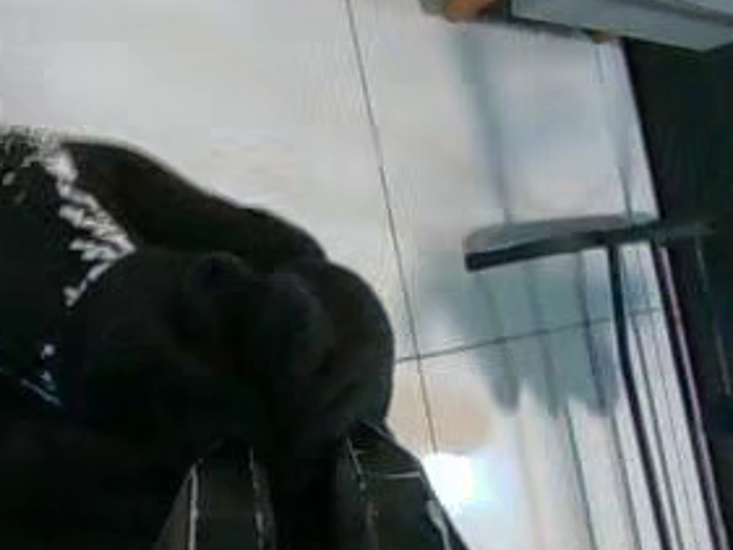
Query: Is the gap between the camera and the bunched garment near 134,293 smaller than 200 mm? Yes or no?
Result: Yes.
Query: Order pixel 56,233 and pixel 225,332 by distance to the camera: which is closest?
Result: Pixel 225,332.
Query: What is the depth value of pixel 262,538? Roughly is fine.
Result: Its depth is about 81 mm.
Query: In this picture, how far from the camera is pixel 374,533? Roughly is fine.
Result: The camera is 84 mm from pixel 374,533.
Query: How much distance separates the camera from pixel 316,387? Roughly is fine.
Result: Pixel 316,387 sits about 101 mm away.
